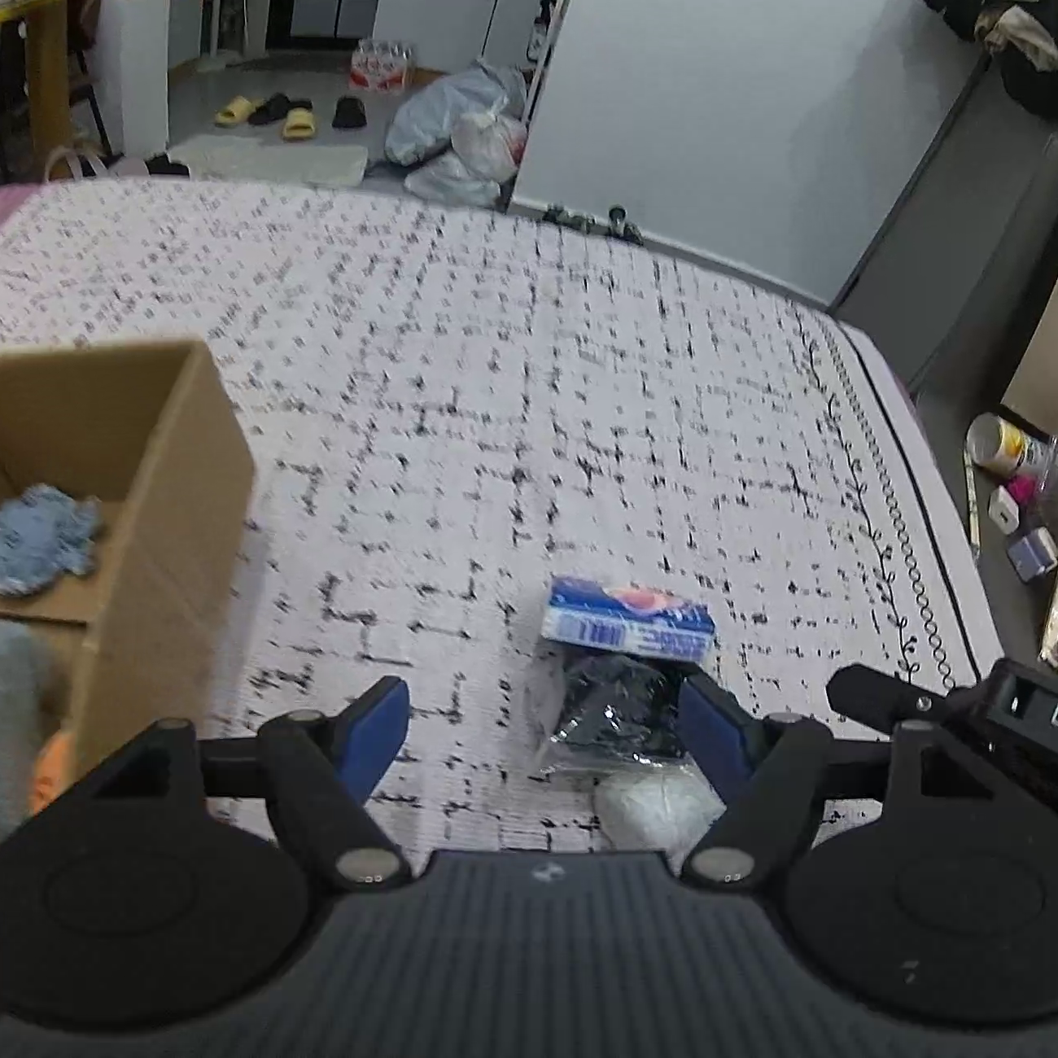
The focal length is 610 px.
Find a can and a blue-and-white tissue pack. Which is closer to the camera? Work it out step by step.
Can: at (1011, 448), depth ~ 52.3 cm
Blue-and-white tissue pack: at (629, 622), depth ~ 24.6 cm
Compare the depths: 24.6 < 52.3
Closer: blue-and-white tissue pack
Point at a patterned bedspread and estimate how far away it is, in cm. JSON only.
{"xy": [555, 365], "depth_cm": 39.0}
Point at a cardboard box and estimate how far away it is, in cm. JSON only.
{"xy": [172, 520], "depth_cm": 16.5}
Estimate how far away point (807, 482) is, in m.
0.394
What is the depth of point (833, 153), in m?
1.105
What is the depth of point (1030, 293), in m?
0.464
